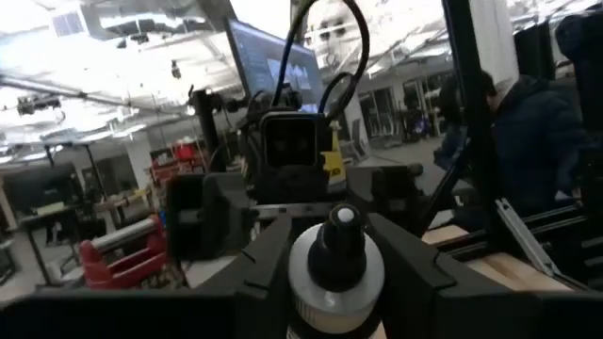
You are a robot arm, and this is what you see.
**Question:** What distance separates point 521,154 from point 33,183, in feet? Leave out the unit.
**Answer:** 14.9

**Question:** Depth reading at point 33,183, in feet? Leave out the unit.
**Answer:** 11.3

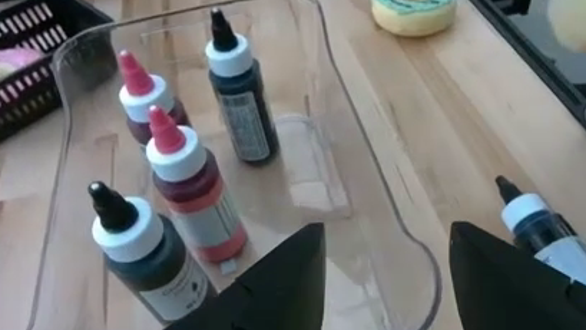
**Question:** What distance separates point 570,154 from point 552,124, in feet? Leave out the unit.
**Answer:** 0.1

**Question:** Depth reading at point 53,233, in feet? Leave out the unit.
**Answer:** 1.1

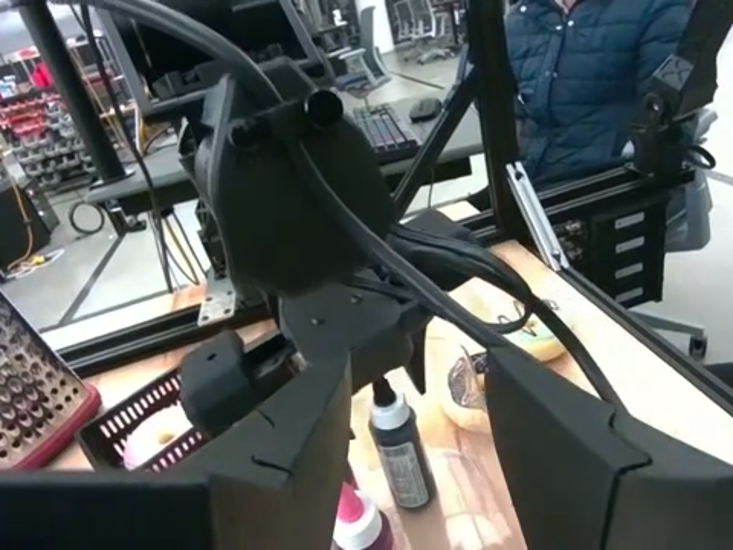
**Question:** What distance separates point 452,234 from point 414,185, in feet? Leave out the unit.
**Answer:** 1.2

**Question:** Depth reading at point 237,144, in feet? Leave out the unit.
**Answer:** 0.5

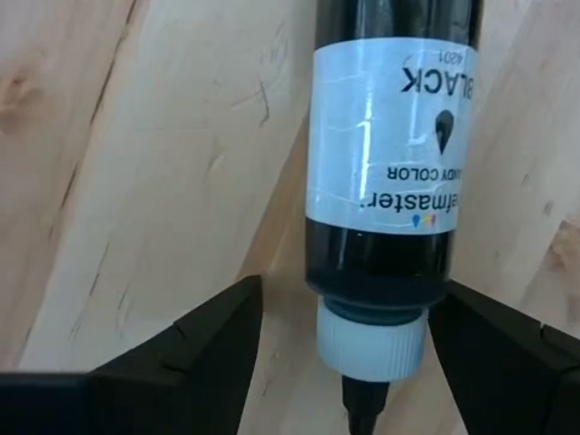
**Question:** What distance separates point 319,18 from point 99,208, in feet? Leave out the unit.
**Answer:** 0.2

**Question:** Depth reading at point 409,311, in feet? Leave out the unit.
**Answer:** 0.3

